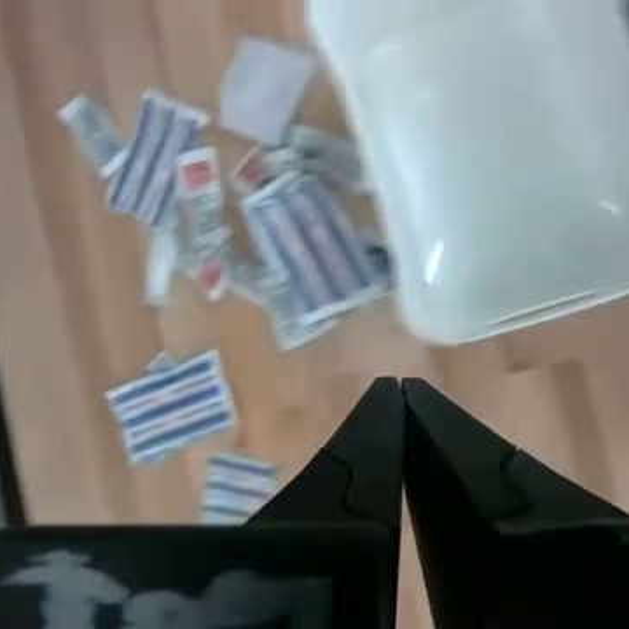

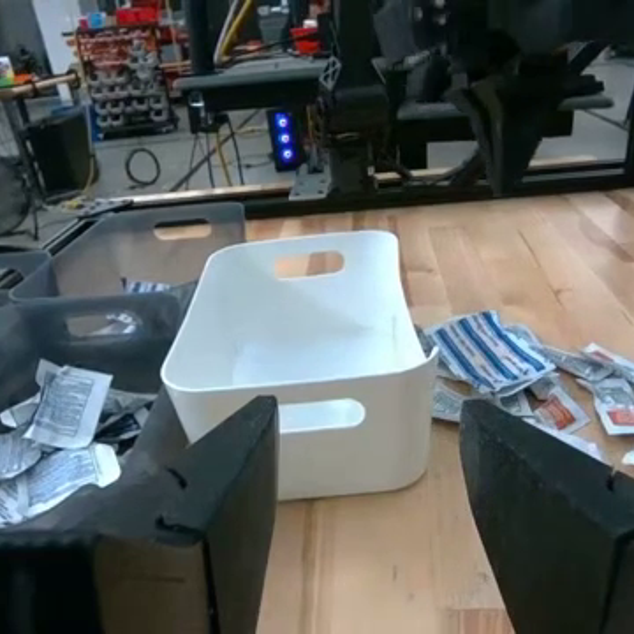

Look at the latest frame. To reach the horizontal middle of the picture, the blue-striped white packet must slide left.
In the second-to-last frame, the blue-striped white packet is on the left.
